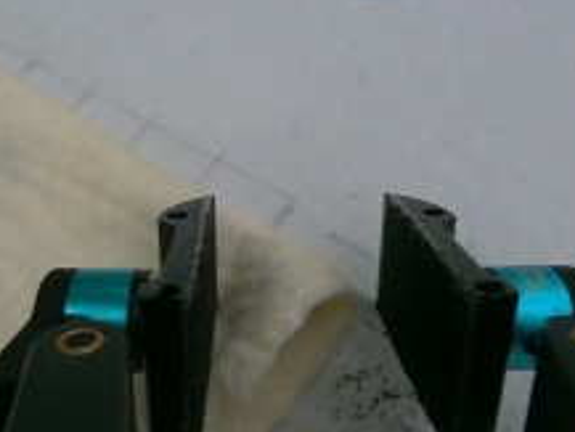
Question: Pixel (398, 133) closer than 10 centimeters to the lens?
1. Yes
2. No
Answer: 2.

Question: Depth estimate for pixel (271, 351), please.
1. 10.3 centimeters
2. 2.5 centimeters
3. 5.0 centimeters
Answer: 1.

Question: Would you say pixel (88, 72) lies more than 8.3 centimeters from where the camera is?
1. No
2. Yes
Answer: 2.

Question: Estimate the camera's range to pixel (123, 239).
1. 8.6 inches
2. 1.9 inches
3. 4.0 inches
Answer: 3.

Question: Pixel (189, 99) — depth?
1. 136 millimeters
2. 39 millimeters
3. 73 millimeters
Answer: 1.

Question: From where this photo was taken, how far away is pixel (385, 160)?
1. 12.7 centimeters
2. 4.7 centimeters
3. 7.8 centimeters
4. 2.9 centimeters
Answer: 1.

